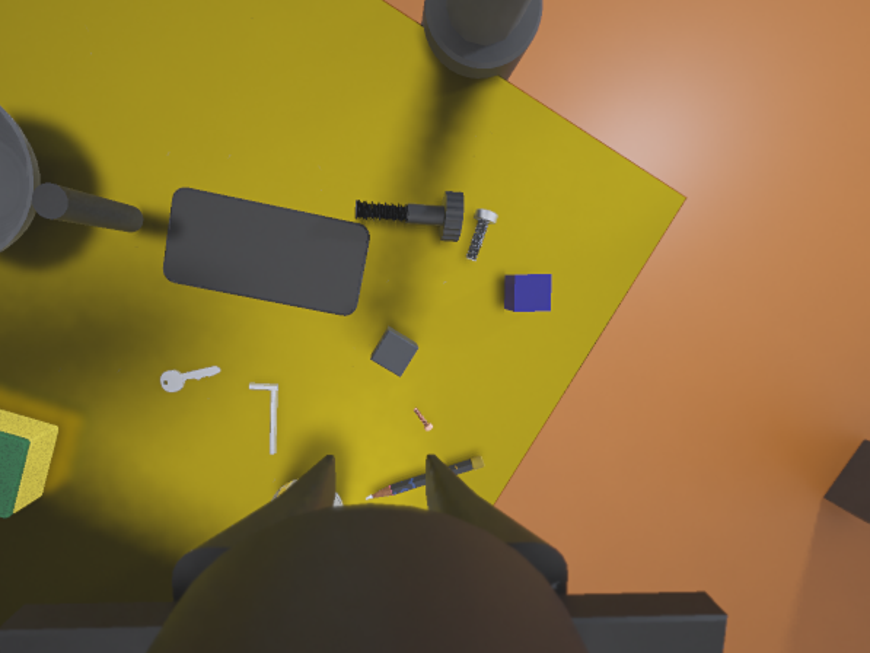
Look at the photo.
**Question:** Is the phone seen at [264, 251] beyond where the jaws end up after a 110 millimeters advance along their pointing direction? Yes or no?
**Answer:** Yes

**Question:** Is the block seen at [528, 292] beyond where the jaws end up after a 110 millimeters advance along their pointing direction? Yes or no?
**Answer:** Yes

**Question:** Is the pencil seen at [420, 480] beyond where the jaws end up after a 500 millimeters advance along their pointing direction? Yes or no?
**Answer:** No

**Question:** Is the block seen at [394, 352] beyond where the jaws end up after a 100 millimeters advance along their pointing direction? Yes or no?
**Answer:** Yes

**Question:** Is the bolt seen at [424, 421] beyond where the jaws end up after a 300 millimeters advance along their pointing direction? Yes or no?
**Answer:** No

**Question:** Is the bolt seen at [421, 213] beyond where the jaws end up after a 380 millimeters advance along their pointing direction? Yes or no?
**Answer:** No

